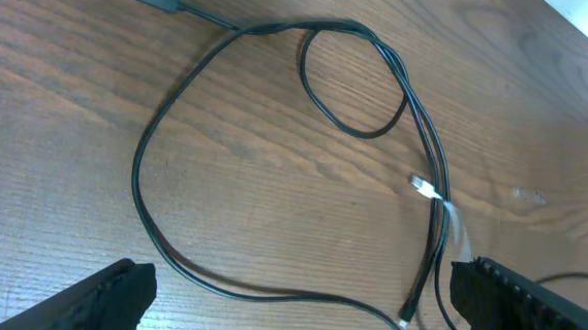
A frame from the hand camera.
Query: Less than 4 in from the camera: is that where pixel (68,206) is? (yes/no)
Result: No.
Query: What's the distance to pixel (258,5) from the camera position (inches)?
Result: 11.1 in.
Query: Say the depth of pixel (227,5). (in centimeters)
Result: 27.0 cm.
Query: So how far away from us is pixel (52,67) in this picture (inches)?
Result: 8.6 in.
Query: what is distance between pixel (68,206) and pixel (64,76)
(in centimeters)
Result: 8.5 cm.
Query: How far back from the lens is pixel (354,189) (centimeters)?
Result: 32.3 cm.
